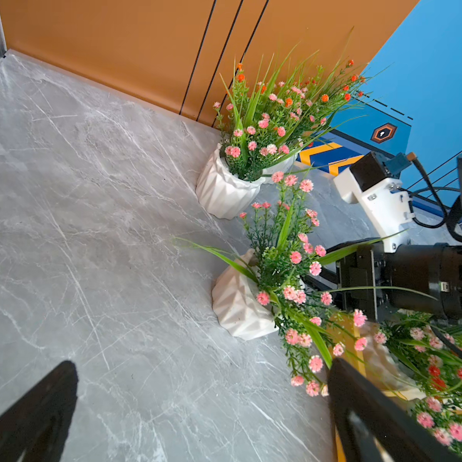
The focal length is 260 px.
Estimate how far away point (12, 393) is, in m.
0.23
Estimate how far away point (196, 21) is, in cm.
41.3
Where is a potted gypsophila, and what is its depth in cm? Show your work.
Position in the image: (283, 111)
Edges: (232, 83), (296, 154)
Apparent size = √((296 − 232)² + (154 − 83)²) = 96 px
Real size ≈ 11.4 cm
Distance = focal length × real size ÷ apparent size = 260 × 11.4 ÷ 96 = 30.9 cm
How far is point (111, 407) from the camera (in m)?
0.25
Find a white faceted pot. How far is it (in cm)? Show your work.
Position in the image: (226, 195)
Edges: (203, 170), (248, 204)
Apparent size = √((248 − 203)² + (204 − 170)²) = 56 px
Real size ≈ 8.4 cm
Distance = focal length × real size ÷ apparent size = 260 × 8.4 ÷ 56 = 39.0 cm
